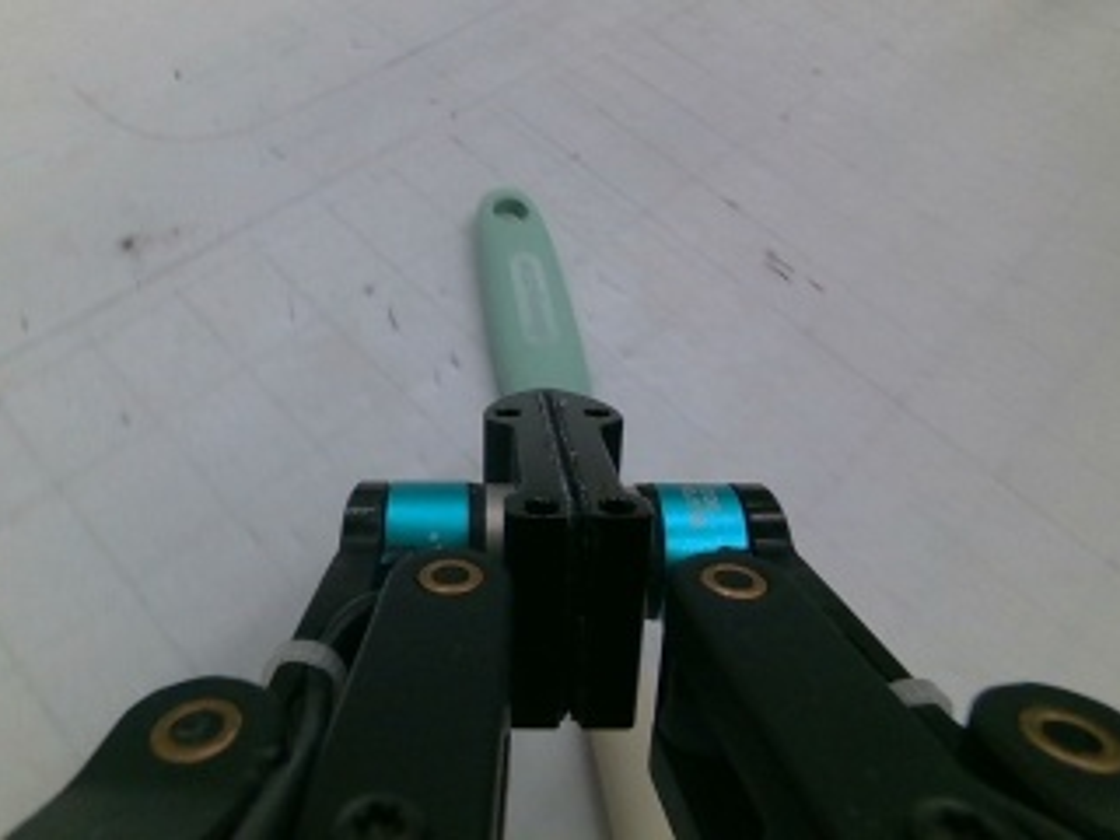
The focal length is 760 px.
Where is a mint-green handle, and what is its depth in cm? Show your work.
Position in the image: (537, 348)
Edge pixels: (485, 302), (565, 288)
Size in the image = sqrt((565 - 485)^2 + (302 - 288)^2) = 81 px
Real size: about 1.8 cm
Distance from the camera = focal length * real size / size in the image = 760 * 1.8 / 81 = 16.9 cm
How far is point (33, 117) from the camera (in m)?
0.182
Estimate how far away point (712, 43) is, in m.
0.224
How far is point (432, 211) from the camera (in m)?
0.178
